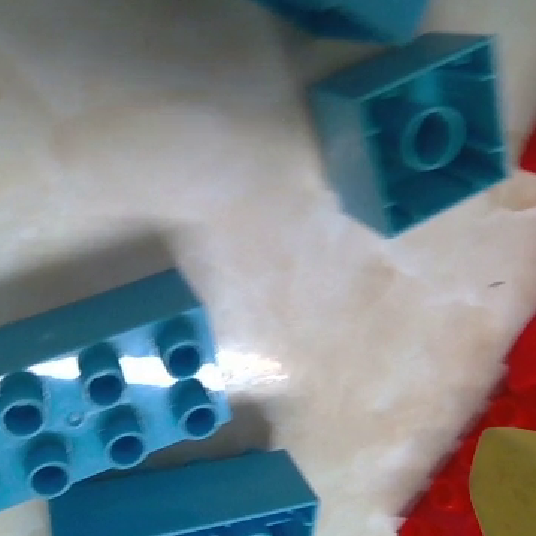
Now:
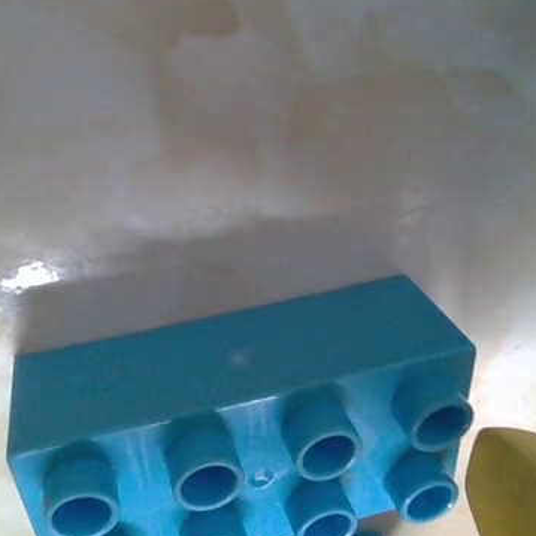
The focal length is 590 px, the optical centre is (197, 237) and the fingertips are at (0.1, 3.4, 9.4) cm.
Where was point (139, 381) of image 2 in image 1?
out of view
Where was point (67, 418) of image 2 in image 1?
out of view
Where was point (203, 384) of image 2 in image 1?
[20, 355]
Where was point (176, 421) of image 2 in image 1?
[0, 381]
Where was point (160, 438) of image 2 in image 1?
out of view
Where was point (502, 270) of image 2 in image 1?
[261, 220]
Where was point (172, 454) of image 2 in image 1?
[0, 404]
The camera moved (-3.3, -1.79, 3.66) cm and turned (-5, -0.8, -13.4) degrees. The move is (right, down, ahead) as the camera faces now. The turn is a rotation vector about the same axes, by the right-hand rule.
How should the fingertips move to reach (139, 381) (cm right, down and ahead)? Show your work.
Match in image 1: out of view, so can't triangulate
Depth by eye ≈ 8.1 cm
Right of the camera = (x - centre x) · depth / focal length = (139 - 197) · 8.1 / 590 = -0.8 cm
Down from the camera = (y - centre y) · depth / focal length = (381 - 237) · 8.1 / 590 = 2.0 cm
From the fingertips = (right, down, depth) - fingertips = (-0.8, 2.0, 8.1) - (0.1, 3.4, 9.4) = (-0.9, -1.4, -1.3) cm
Is that point where the fingertips would close? no
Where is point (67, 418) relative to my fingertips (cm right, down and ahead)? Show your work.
Match in image 1: out of view, so can't triangulate
Depth by eye ≈ 7.7 cm
Right of the camera = (x - centre x) · depth / focal length = (67 - 197) · 7.7 / 590 = -1.7 cm
Down from the camera = (y - centre y) · depth / focal length = (418 - 237) · 7.7 / 590 = 2.4 cm
From the fingertips = (right, down, depth) - fingertips = (-1.7, 2.4, 7.7) - (0.1, 3.4, 9.4) = (-1.8, -1.0, -1.7) cm
Is that point where the fingertips would close? maybe
